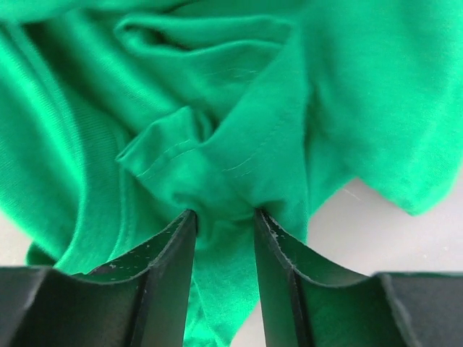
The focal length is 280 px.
With respect to the gripper, is the green fabric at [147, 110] located on the left or on the right?
left

How far is the green fabric in front of your fingers, counting only the direction they point, in metres?
0.024m

